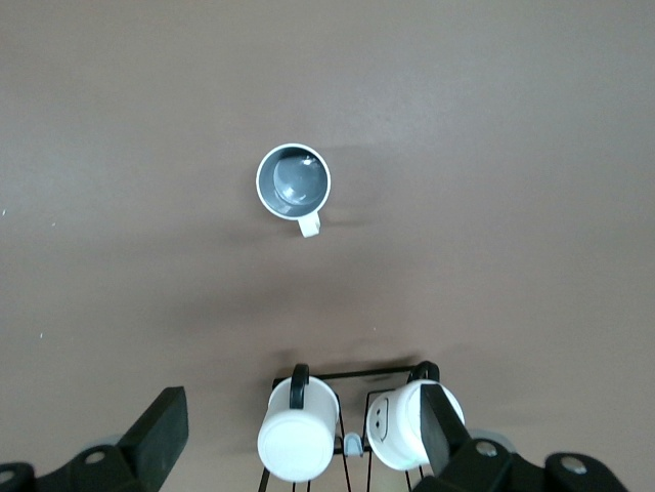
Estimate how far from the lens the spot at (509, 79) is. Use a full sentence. Relative to the camera, the spot at (509, 79) sits at a depth of 49.1 centimetres.
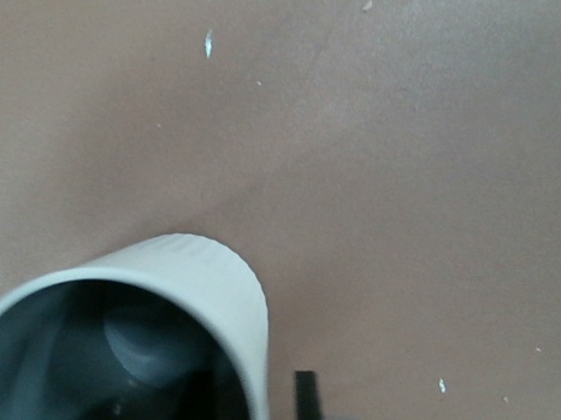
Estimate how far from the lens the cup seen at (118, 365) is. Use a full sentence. Relative to the camera, the cup seen at (118, 365) sits at a depth of 20.1 centimetres.
